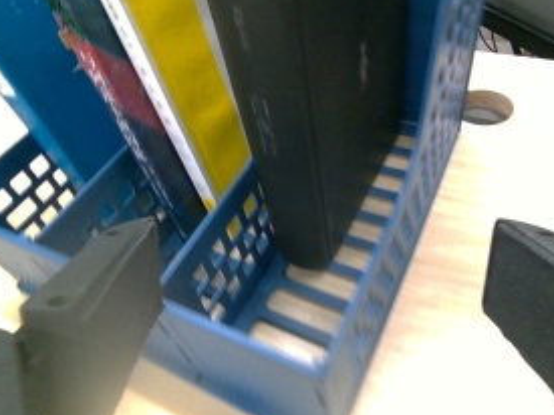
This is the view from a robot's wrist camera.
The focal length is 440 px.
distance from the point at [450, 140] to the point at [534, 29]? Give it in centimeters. 74.4 cm
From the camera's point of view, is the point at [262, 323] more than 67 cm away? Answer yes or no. no
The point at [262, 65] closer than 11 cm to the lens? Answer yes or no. no
